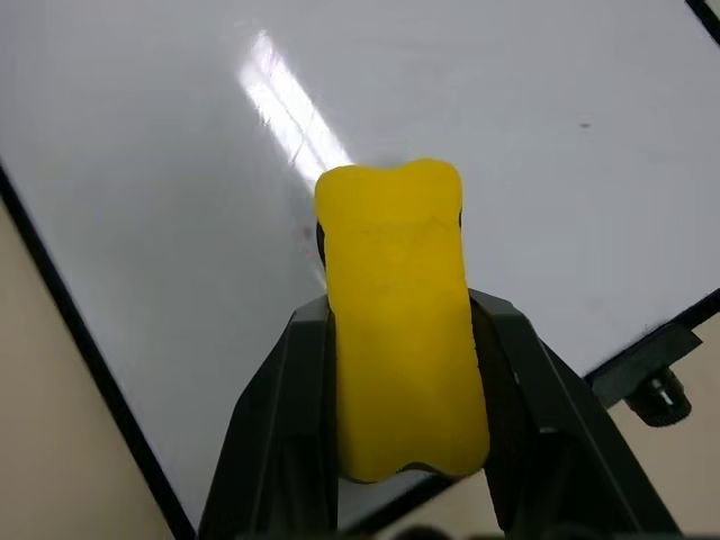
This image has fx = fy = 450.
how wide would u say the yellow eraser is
2.5 cm
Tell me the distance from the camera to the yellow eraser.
8.5 cm
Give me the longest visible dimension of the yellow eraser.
5.8 cm
